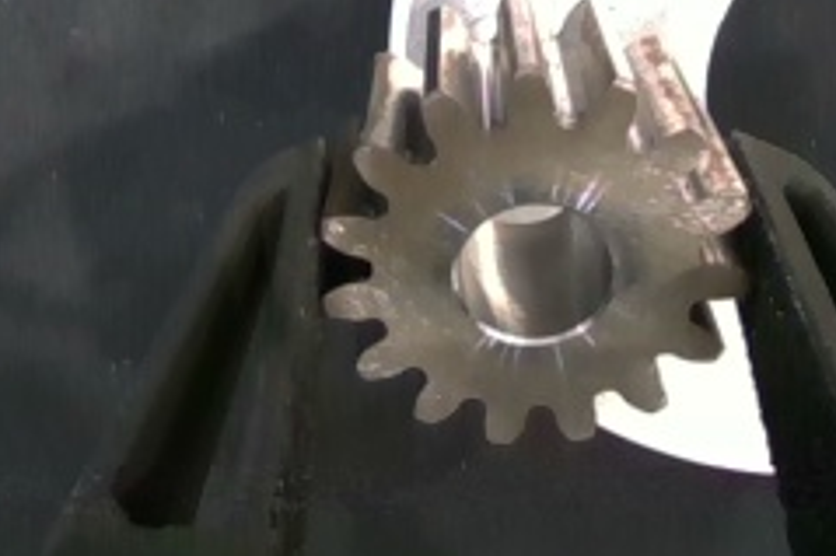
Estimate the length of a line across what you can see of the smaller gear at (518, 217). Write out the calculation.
Actual span ≈ 3.8 cm
Endpoints: (355, 161), (735, 293)
Span in the image = √((735 − 355)² + (293 − 161)²) = 402 px
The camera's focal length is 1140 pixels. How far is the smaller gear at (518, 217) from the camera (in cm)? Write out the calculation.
Depth = focal length × actual span / span in the image = 1140 × 3.8 / 402 = 10.8 cm
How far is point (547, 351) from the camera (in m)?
0.11
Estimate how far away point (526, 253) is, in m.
0.11
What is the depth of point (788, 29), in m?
0.16
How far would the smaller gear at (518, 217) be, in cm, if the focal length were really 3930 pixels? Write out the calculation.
Depth = focal length × actual span / span in the image = 3930 × 3.8 / 402 = 37.1 cm
